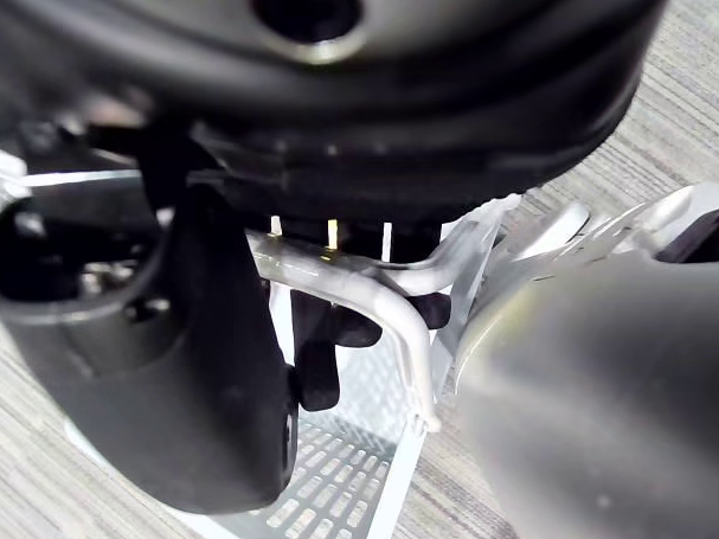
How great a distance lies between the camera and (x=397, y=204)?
6.2 cm

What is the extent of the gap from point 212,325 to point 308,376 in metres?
0.065

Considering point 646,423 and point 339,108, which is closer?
point 339,108

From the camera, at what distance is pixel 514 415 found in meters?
0.145

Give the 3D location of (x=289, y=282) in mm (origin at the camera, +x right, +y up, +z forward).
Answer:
(-16, -3, 84)

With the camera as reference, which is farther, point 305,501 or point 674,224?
point 305,501

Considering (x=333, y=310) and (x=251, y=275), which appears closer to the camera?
(x=251, y=275)

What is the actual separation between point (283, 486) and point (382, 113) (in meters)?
0.086

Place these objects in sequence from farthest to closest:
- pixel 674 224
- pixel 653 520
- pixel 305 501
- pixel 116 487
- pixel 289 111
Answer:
1. pixel 116 487
2. pixel 305 501
3. pixel 674 224
4. pixel 653 520
5. pixel 289 111

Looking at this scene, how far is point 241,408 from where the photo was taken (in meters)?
0.061

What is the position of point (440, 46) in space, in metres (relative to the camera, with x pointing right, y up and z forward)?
(0.009, 0.025, 0.040)

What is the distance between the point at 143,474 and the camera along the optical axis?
0.062 m

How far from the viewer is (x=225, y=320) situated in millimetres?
55

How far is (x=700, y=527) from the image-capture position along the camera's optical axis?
0.239ft

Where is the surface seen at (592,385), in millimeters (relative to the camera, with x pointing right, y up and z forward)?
(80, -40, 119)

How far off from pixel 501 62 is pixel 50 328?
0.197 feet

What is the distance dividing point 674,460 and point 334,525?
0.738 feet

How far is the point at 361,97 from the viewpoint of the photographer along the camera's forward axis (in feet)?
0.144

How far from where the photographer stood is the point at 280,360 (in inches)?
2.97

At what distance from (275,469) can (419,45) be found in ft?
0.271

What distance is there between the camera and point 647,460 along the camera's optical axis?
9.2 centimetres

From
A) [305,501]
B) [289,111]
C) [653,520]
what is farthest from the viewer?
[305,501]

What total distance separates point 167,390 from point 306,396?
0.218 feet
